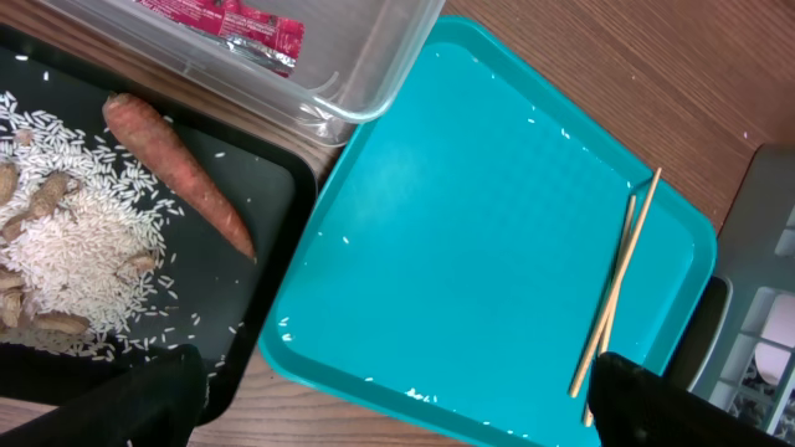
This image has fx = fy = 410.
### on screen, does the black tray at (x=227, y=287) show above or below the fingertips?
above

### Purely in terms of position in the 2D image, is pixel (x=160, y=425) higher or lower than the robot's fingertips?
lower

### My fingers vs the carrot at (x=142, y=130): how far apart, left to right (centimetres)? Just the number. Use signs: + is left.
15.0

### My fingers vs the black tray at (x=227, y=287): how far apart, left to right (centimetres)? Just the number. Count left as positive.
12.1

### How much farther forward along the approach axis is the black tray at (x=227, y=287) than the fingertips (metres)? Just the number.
0.164

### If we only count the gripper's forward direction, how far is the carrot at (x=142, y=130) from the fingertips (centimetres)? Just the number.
16.2

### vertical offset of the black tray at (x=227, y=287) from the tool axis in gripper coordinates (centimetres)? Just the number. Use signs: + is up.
-9.2

